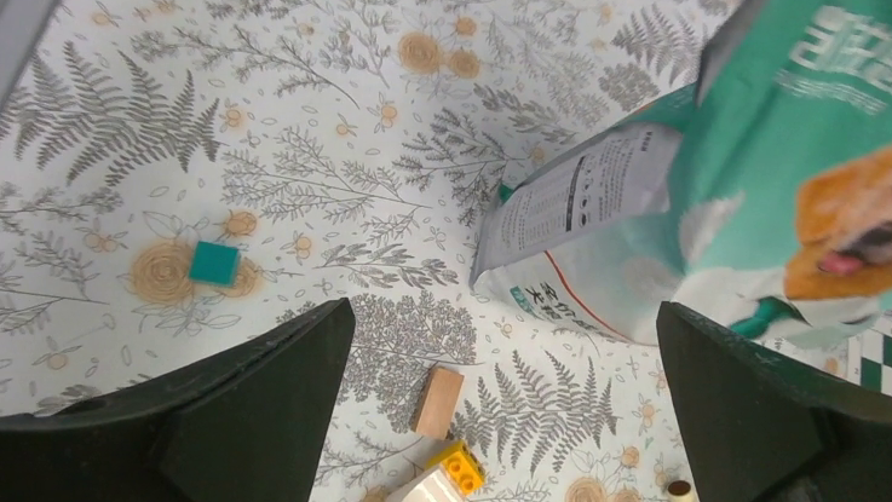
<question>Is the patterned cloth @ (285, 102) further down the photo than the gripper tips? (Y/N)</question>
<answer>N.</answer>
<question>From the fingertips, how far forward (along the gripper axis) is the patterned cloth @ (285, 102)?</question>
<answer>262 mm.</answer>
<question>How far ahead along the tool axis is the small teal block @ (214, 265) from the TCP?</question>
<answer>127 mm.</answer>
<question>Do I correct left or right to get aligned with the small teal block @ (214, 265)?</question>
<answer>Left!</answer>
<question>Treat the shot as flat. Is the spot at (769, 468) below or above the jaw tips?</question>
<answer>Below.</answer>
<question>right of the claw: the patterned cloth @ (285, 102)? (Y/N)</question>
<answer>N</answer>
